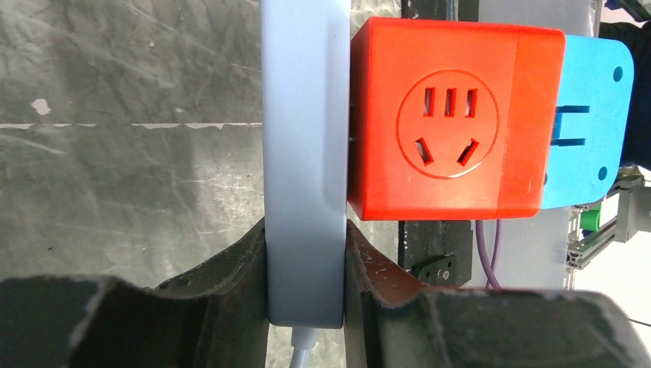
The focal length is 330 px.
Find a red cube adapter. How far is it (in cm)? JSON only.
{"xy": [452, 115], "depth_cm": 9.5}
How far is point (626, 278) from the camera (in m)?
1.052
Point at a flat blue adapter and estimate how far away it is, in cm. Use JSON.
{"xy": [593, 126], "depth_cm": 12.9}
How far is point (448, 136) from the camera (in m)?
0.096
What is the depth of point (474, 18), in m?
0.356
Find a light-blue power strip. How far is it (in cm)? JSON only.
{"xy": [303, 138], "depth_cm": 10.0}
